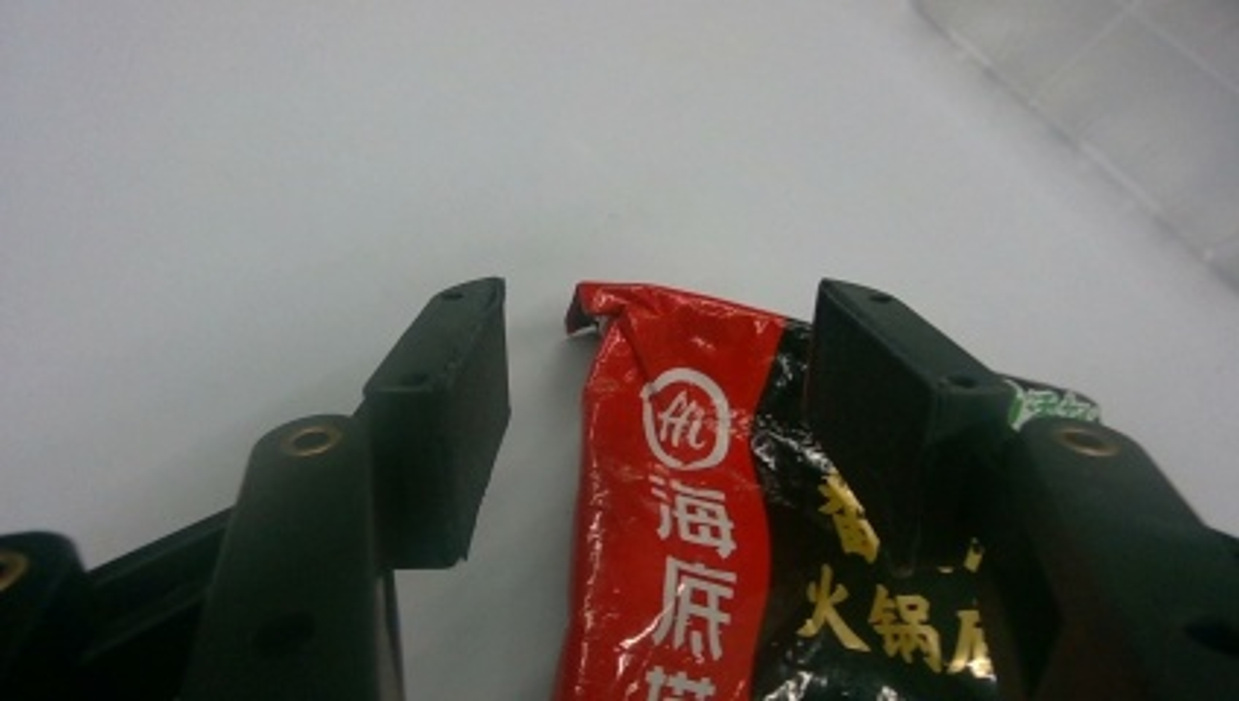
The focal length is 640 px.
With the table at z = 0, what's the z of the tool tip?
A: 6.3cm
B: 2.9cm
A: 6.3cm
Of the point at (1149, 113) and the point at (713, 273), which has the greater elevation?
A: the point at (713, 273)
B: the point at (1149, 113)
B: the point at (1149, 113)
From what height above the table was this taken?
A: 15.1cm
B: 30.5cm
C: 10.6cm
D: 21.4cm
A: 15.1cm
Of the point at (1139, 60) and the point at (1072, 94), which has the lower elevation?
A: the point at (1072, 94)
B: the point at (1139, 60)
A: the point at (1072, 94)
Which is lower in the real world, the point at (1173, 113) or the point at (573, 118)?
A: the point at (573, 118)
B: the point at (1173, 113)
A: the point at (573, 118)
